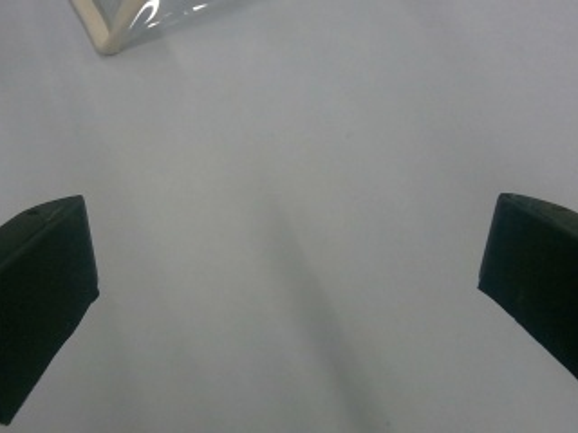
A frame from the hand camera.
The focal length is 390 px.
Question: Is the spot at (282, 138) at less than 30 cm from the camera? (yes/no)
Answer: yes

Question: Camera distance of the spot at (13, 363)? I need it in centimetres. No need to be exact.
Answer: 6

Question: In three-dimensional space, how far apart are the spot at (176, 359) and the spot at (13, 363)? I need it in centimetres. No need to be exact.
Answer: 12

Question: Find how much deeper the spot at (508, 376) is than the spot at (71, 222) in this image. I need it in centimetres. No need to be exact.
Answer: 10

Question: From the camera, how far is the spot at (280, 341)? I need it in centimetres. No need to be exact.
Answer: 18

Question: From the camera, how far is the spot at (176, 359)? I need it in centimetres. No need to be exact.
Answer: 17

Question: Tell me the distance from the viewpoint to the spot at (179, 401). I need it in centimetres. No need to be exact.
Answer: 16

